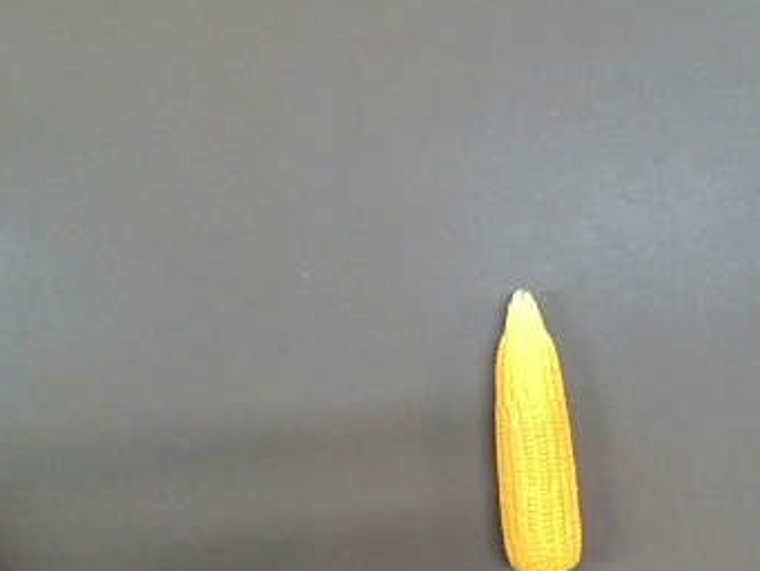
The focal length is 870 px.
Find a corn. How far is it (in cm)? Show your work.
Position in the image: (542, 523)
Endpoints: (497, 456), (573, 449)
Size in pixels = sqrt((573 - 497)**2 + (456 - 449)**2) = 76 px
Physical size ~ 4.7 cm
Distance = focal length * physical size / size in pixels = 870 * 4.7 / 76 = 53.8 cm
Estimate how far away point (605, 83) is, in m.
0.550
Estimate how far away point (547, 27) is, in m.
0.549
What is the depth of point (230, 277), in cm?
57.1
